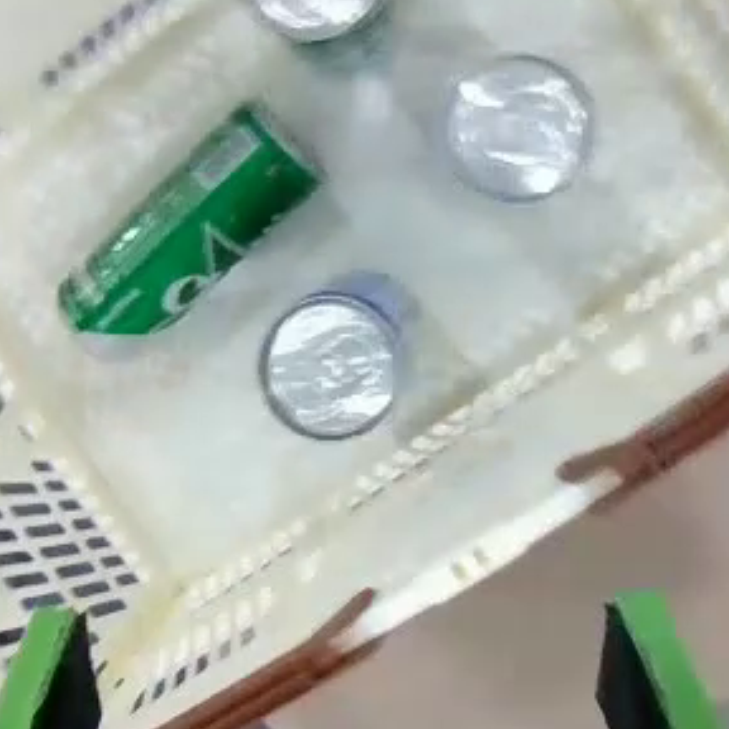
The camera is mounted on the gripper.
[request] Find the true width of the green can seen at column 191, row 224. A rough figure will do. Don't use digits.
[reply] five centimetres
[request] What's the end-to-end length of the green can seen at column 191, row 224? A rough figure will do. Don't use digits.
[reply] twelve centimetres
[request] From where this photo was taken, how far away is the green can seen at column 191, row 224? A rough figure will do. Don't use digits.
[reply] thirty-nine centimetres
